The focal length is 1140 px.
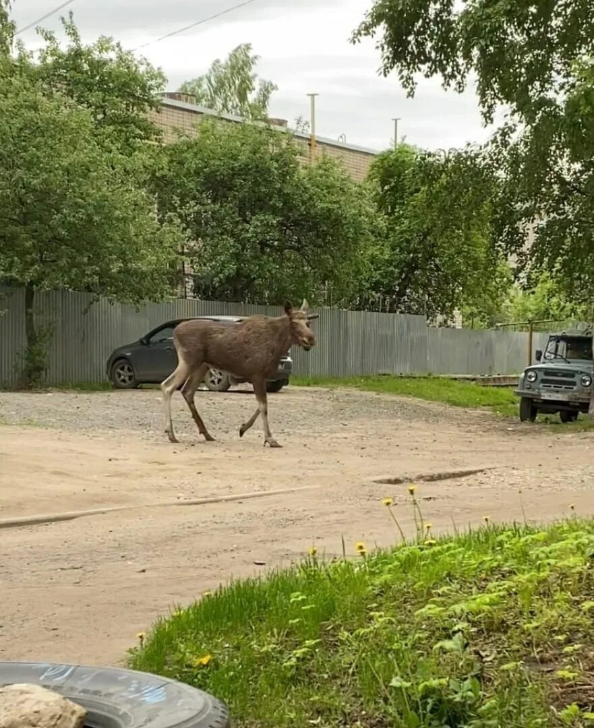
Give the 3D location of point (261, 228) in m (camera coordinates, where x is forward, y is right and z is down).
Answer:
(32.59, -1.02, -3.87)

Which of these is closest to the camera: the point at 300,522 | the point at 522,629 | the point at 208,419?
the point at 522,629

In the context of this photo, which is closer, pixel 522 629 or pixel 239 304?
pixel 522 629

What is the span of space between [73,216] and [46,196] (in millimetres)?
873

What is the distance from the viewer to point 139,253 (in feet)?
87.8

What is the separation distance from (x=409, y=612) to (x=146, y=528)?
5081 mm

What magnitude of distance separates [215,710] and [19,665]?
3.02 ft

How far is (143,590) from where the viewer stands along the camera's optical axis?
7.27 meters

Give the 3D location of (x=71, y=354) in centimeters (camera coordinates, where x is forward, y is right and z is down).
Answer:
(2942, -581, -25)

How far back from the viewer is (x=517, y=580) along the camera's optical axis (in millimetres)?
5195

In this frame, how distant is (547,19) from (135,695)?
19.3m

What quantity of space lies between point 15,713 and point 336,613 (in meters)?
2.05

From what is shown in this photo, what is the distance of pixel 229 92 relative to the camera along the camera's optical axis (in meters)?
57.7

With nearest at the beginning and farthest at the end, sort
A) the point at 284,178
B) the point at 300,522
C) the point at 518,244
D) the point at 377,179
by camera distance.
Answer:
the point at 300,522 → the point at 518,244 → the point at 284,178 → the point at 377,179

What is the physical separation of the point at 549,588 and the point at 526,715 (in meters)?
1.19

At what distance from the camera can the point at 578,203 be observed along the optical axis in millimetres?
23469

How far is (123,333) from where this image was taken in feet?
102

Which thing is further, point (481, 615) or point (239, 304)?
point (239, 304)

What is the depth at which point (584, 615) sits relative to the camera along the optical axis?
4703 mm

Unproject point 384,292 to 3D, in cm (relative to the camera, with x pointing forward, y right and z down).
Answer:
(4316, 332, -272)

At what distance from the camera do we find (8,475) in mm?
12328

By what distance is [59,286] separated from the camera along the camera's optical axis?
25953mm
